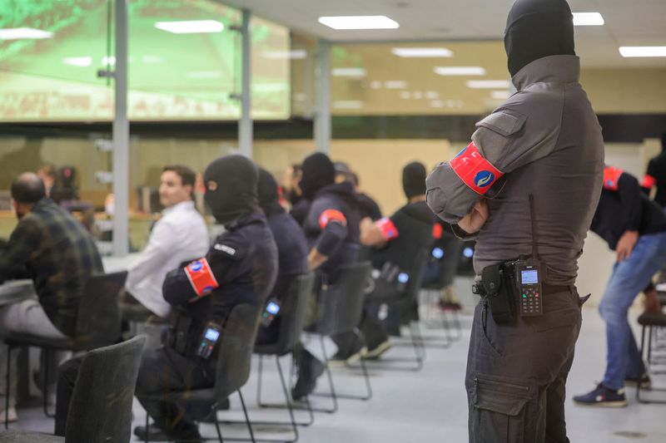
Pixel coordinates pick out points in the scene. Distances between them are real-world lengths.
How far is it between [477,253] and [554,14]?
0.63 meters

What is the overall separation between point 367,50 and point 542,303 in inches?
166

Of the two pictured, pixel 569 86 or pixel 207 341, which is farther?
pixel 207 341

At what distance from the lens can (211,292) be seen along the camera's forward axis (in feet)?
12.4

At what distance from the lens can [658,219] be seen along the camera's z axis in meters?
4.96

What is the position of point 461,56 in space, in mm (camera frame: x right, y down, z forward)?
(903, -1158, 6816)

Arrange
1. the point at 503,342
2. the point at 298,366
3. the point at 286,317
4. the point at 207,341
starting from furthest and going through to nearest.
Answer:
the point at 298,366 → the point at 286,317 → the point at 207,341 → the point at 503,342

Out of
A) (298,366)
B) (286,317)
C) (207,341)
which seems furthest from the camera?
(298,366)

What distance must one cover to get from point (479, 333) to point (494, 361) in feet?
0.28

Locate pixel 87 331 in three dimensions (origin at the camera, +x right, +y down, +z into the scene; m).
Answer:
(-1.15, 0.51, 4.55)

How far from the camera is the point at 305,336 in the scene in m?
7.47

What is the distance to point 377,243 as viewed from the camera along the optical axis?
253 inches

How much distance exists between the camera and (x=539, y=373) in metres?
2.36

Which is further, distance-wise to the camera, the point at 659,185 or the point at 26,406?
the point at 659,185

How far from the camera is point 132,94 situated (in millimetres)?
5996

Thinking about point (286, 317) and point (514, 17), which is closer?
point (514, 17)

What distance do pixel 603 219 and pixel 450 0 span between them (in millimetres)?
1934

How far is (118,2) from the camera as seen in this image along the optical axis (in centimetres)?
574

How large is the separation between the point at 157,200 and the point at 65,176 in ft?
2.56

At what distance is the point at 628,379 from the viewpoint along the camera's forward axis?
541 centimetres

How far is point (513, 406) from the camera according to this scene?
2338 millimetres

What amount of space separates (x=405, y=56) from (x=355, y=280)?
3062 mm

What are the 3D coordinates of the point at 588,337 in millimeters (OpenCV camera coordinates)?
(1564, 709, 5949)
